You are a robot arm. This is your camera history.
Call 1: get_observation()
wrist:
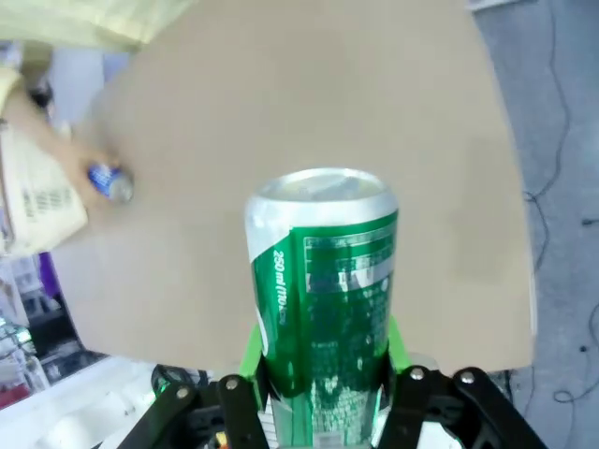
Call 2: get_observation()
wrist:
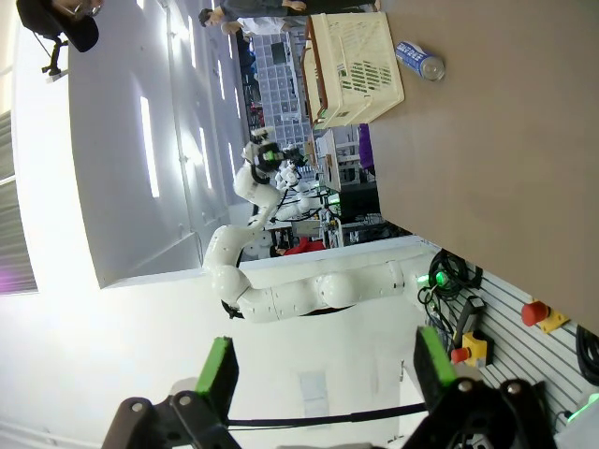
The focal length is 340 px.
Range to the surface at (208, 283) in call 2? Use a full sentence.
The depth of the surface at (208, 283) in call 2 is 2009 mm.
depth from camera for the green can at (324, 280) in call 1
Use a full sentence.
The camera sees the green can at (324, 280) in call 1 at a depth of 111 mm.
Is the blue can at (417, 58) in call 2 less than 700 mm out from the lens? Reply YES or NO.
YES
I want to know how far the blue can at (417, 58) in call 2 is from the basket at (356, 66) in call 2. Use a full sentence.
From the blue can at (417, 58) in call 2 to the basket at (356, 66) in call 2 it is 237 mm.
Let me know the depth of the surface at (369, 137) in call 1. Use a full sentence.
The depth of the surface at (369, 137) in call 1 is 361 mm.
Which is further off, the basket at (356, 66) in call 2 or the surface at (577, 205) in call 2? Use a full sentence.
Of the two, the basket at (356, 66) in call 2 and the surface at (577, 205) in call 2, the farther is the basket at (356, 66) in call 2.
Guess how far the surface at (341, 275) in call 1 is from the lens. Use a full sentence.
The surface at (341, 275) in call 1 sits 111 mm from the camera.
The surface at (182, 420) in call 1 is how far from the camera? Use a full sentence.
The estimated depth of the surface at (182, 420) in call 1 from the camera is 102 mm.
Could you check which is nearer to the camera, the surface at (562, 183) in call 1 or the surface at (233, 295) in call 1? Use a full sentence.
Out of the surface at (562, 183) in call 1 and the surface at (233, 295) in call 1, closest to the camera is the surface at (233, 295) in call 1.
